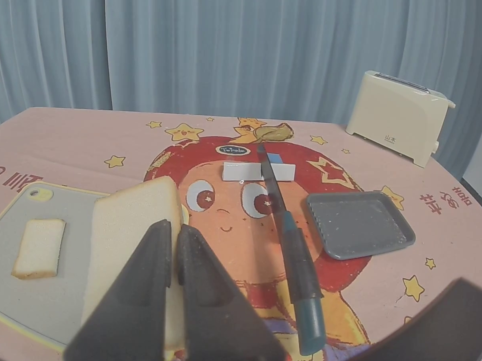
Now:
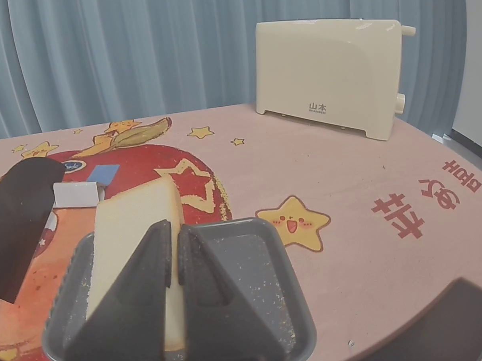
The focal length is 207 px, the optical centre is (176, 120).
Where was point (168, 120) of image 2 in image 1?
[287, 126]
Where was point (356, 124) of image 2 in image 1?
[409, 154]
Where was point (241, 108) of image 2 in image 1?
[335, 126]
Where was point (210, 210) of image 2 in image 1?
[352, 187]
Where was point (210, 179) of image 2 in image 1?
[343, 171]
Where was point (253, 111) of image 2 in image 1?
[344, 131]
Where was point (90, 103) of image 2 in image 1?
[165, 89]
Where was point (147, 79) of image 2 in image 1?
[226, 78]
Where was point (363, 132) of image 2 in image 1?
[412, 160]
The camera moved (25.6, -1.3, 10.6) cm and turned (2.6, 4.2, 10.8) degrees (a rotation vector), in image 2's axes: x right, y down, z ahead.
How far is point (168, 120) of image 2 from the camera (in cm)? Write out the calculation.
Same point in image 1: (287, 126)
Lens distortion: too large to triangulate
Depth ≈ 39.1 cm
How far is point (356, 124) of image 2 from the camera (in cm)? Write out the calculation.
Same point in image 1: (409, 154)
Lens distortion: too large to triangulate
Depth ≈ 23.2 cm
